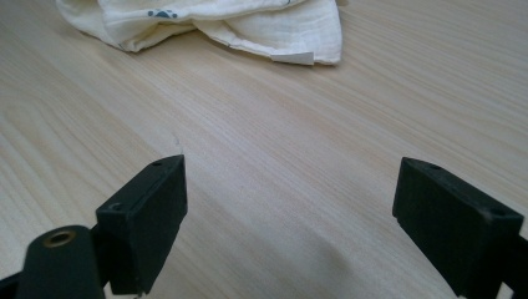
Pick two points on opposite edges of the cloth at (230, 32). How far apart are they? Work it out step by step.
True size ~ 18.4 cm
Opposite edges: (87, 32), (340, 32)
Size in the image = 340 - 87 = 253 px
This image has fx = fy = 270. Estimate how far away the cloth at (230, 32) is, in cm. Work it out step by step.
Distance = focal length * true size / size in the image = 270 * 18.4 / 253 = 19.6 cm
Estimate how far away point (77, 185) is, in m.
0.133
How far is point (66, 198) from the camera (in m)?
0.129
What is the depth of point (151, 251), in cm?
6.8
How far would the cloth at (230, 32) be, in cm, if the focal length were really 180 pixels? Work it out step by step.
Distance = focal length * true size / size in the image = 180 * 18.4 / 253 = 13.1 cm
